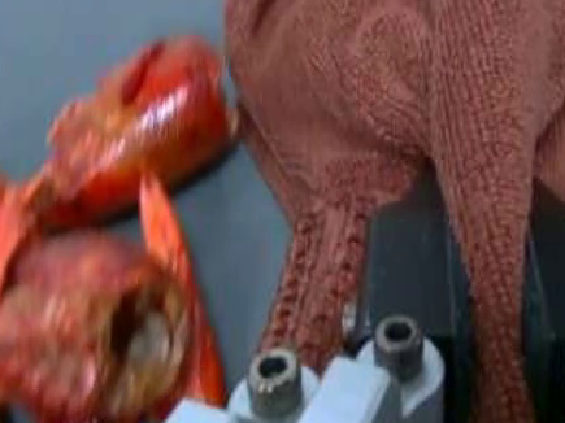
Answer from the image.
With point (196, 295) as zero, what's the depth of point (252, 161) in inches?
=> 1.2 inches.
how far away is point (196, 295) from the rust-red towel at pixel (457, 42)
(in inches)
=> 2.9 inches.
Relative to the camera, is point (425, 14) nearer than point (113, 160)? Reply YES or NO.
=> YES.
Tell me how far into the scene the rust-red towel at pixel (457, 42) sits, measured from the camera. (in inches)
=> 4.7 inches.
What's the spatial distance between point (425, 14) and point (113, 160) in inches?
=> 3.3 inches.
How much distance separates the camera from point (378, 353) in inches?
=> 3.4 inches.
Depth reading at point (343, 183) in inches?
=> 5.4 inches.
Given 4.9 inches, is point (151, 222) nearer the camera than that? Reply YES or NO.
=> NO.
